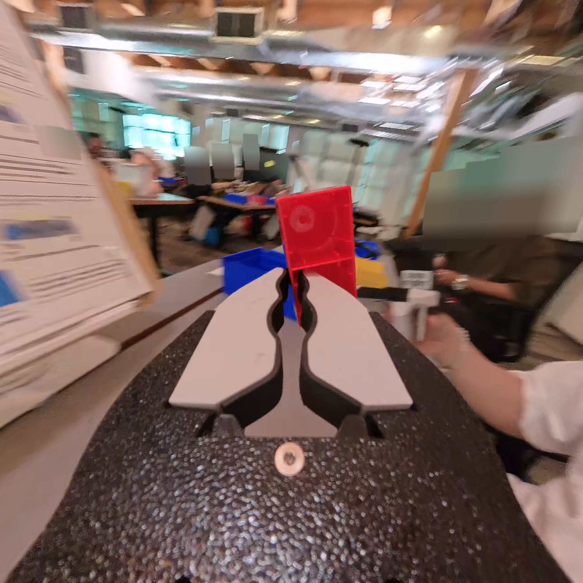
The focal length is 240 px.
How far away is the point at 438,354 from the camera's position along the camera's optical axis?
0.37m

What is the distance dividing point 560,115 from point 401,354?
5.01 meters

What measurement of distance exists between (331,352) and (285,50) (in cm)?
434.0

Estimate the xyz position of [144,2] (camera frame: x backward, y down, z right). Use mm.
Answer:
(-3781, -4466, -2279)

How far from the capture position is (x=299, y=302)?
0.12m

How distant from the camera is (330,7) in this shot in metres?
3.24

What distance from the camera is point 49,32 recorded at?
3939 millimetres

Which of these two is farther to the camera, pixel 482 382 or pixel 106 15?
pixel 106 15

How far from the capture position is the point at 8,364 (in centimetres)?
22.7

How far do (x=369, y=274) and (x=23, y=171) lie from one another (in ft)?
3.30

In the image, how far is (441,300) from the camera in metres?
0.29

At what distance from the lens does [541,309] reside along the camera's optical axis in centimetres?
107.4

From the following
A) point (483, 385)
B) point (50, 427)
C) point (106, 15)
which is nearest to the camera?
point (50, 427)

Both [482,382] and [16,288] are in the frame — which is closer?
[16,288]

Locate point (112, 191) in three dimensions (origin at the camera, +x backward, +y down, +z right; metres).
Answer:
(-0.379, -0.156, -0.277)

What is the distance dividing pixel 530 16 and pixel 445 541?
4.81 meters

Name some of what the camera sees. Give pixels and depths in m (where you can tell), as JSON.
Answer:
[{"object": "red studded plastic brick", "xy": [318, 235], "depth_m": 0.108}, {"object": "blue box", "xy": [252, 268]}]

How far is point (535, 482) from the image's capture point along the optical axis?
40.65 inches
